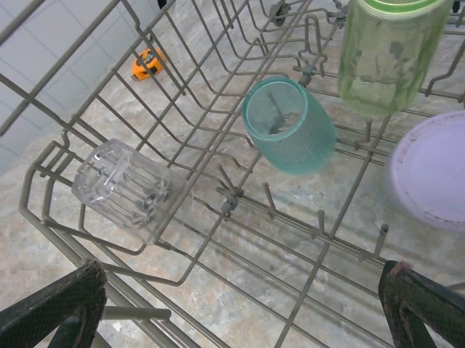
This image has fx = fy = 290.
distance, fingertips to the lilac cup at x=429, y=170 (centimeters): 11.5
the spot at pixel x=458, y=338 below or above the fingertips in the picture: below
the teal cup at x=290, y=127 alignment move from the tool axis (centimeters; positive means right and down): (+4.0, -0.9)
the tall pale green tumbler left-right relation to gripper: right
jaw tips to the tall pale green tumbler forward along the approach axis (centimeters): 15.7
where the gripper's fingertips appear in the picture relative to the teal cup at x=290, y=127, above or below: below
